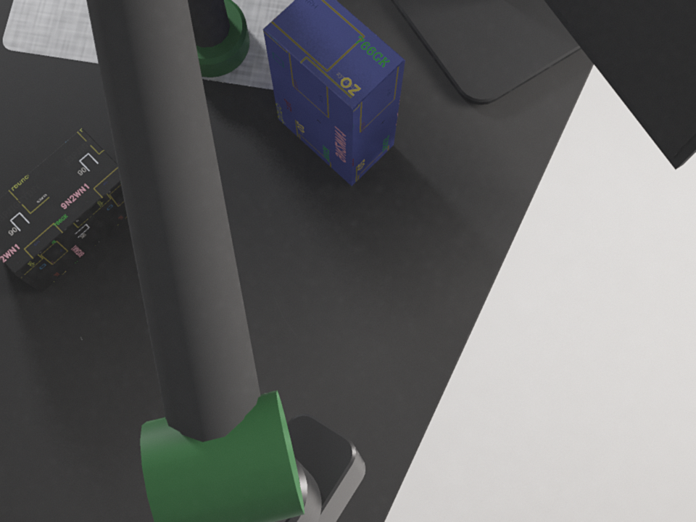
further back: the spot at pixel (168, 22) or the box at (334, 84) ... the box at (334, 84)
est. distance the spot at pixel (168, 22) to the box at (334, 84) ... 31.5 cm
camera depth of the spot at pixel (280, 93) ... 81.0 cm
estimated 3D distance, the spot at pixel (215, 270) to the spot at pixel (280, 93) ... 43.9 cm
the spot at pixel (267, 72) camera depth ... 89.4 cm
